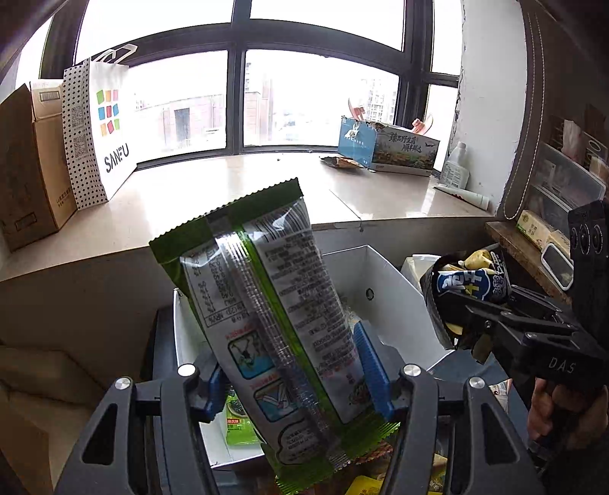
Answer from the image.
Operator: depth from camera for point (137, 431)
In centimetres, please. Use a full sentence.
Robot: Point (137, 431) appears at a camera distance of 4.9 centimetres.
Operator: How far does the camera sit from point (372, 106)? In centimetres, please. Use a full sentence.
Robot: The distance between the lens and point (372, 106) is 79.6 centimetres.
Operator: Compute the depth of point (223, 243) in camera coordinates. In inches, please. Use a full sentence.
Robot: Point (223, 243) has a depth from the camera of 3.7 inches.
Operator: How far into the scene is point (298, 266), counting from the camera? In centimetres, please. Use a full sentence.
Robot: Relative to the camera, point (298, 266) sits at a depth of 9.8 centimetres.
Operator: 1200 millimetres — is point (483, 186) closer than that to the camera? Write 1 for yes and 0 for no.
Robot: 1
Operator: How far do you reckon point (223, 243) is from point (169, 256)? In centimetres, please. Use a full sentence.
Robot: The real-world distance between point (223, 243) and point (169, 256) is approximately 2.7 centimetres.
